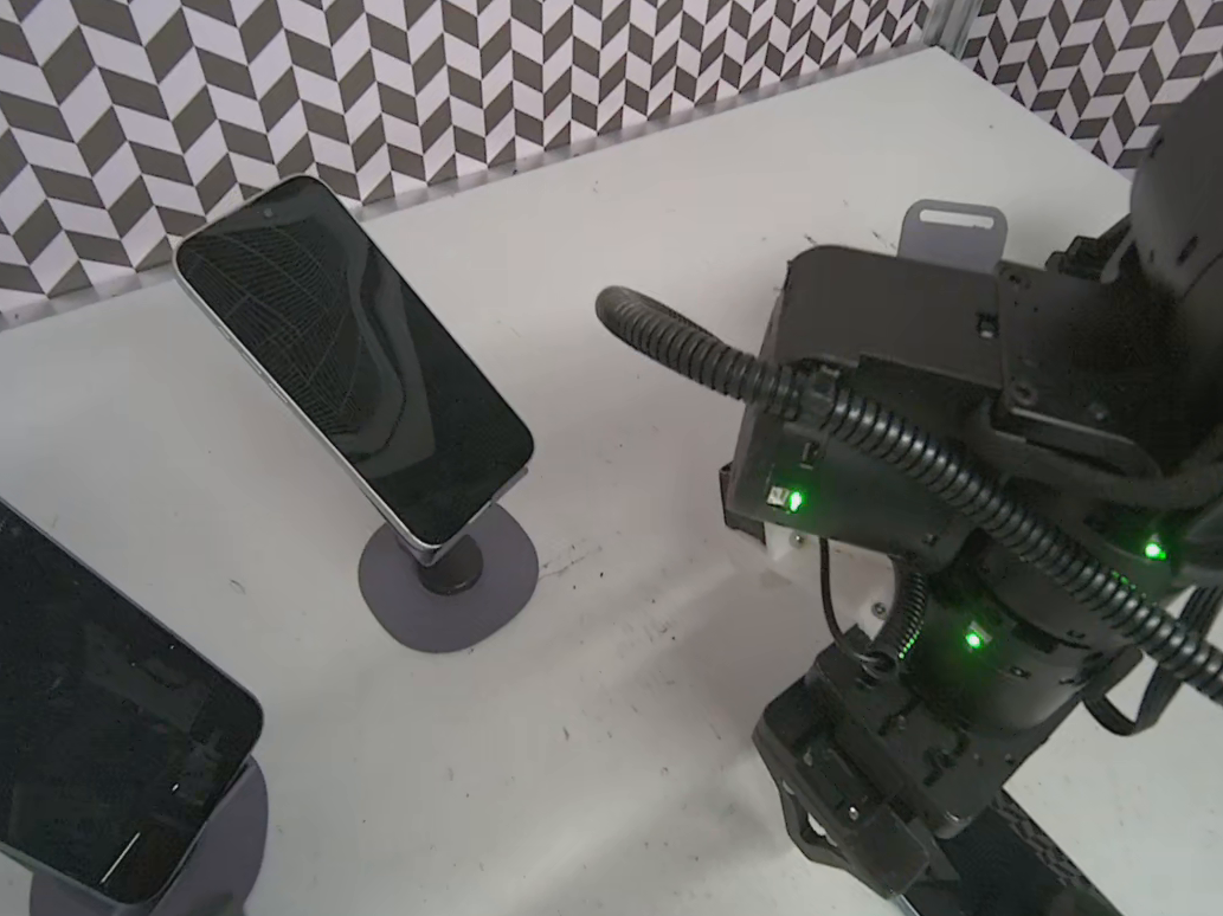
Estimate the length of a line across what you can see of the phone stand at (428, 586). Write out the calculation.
Actual size ≈ 8.7 cm
Endpoints: (363, 598), (539, 566)
Apparent size = √((539 − 363)² + (598 − 566)²) = 179 px
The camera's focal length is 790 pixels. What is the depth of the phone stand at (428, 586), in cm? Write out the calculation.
Depth = focal length × actual size / apparent size = 790 × 8.7 / 179 = 38.4 cm
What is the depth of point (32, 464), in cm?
40.8
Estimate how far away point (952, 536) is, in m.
0.19
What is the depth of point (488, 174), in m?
0.62
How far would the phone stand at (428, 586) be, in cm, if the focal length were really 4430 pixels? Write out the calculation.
Depth = focal length × actual size / apparent size = 4430 × 8.7 / 179 = 215.3 cm
